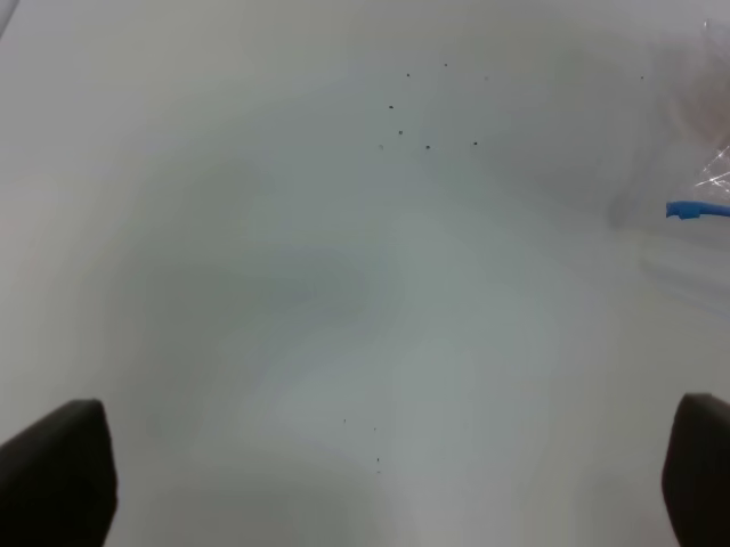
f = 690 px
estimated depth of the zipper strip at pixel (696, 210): 17.9 in.
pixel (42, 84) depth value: 19.6 in.
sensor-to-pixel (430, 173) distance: 18.5 in.
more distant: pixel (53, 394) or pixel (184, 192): Pixel (184, 192).
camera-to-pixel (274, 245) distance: 17.3 in.
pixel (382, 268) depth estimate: 17.1 in.
